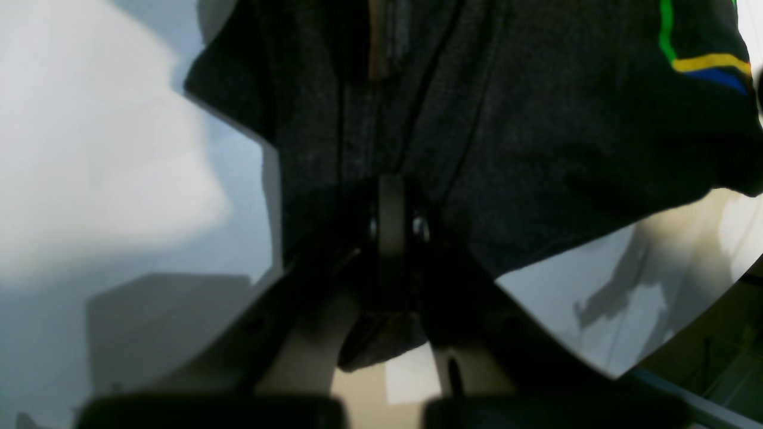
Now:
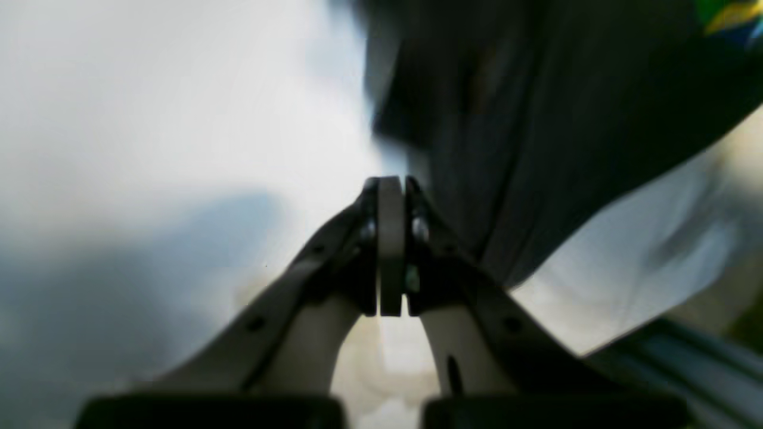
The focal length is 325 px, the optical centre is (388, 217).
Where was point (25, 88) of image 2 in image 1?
out of view
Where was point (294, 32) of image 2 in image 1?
out of view
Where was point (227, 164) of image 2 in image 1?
[37, 91]
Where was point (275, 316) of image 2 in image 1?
on the gripper
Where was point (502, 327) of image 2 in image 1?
on the gripper
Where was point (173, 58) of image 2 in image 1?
out of view
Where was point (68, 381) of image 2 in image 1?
out of view
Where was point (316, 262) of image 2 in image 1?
on the gripper
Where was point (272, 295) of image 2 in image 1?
on the gripper
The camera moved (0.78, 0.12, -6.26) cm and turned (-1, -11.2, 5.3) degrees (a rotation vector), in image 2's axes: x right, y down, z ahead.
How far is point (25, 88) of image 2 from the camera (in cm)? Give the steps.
Match in image 1: out of view, so can't triangulate
Depth by eye: about 13.0 cm
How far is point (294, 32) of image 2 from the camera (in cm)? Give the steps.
Match in image 1: out of view, so can't triangulate
Depth by eye: about 13.6 cm
